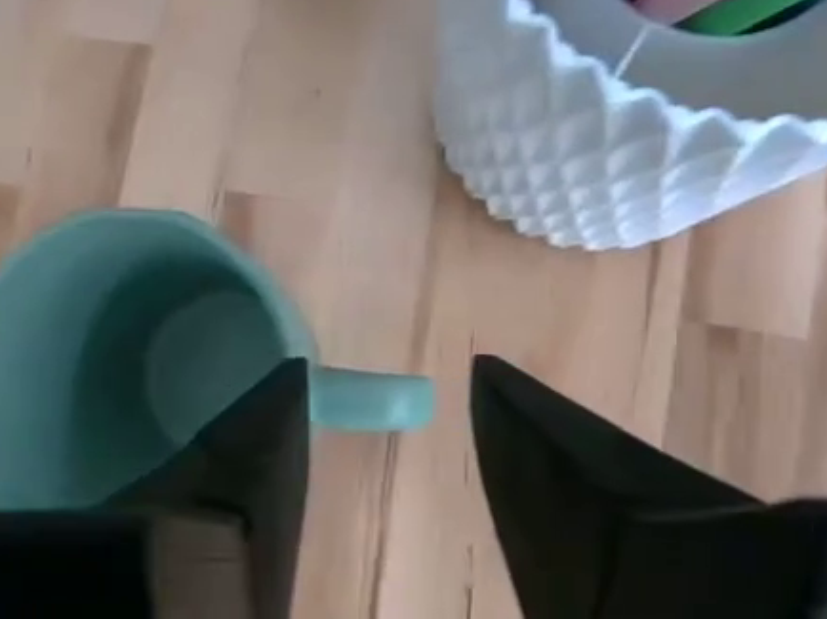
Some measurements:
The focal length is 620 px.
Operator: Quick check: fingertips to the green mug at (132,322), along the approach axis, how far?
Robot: ~10.0 cm
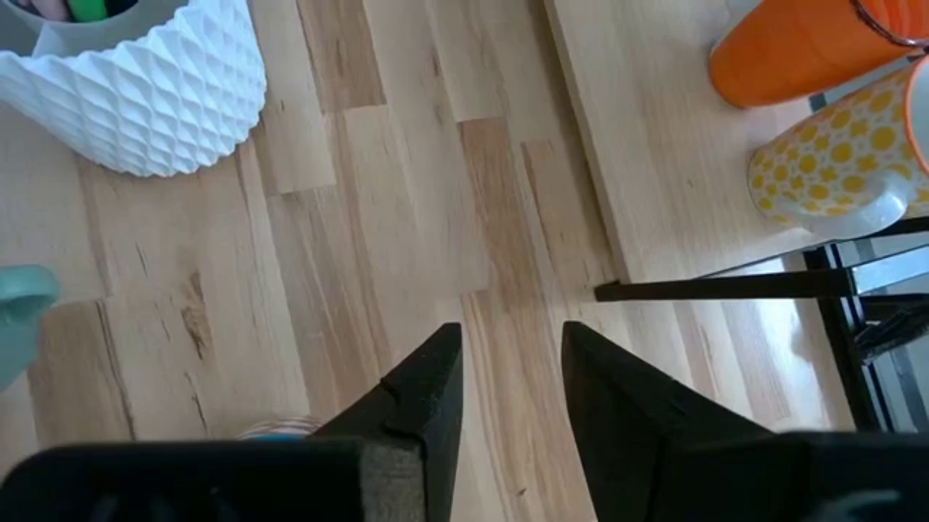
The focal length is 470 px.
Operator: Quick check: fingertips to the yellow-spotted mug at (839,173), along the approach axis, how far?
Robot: ~17.4 cm
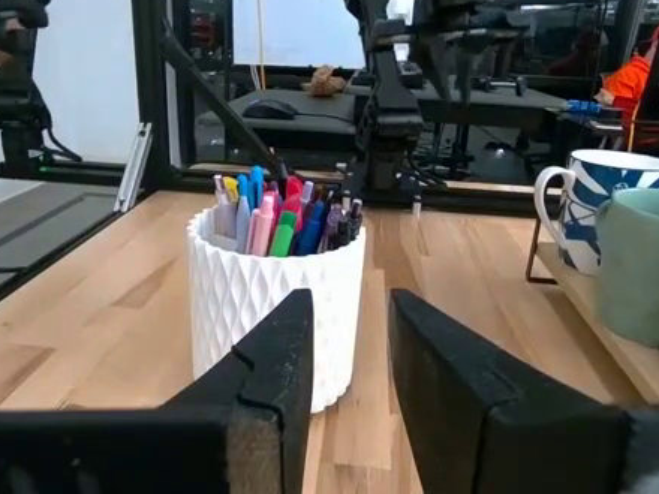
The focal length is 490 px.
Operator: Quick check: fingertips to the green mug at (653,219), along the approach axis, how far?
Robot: ~21.4 cm
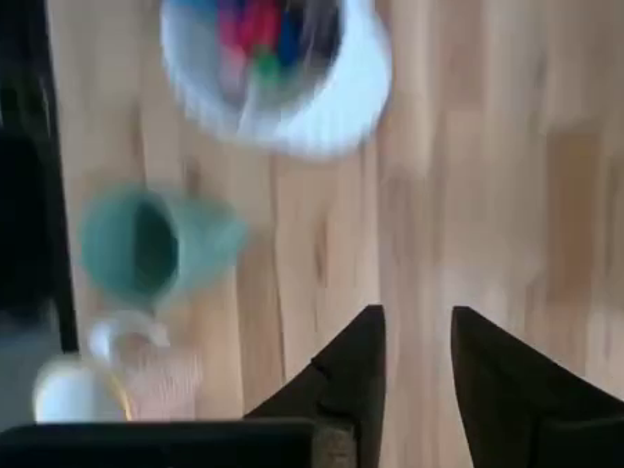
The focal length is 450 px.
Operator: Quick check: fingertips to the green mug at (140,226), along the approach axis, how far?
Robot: ~25.6 cm
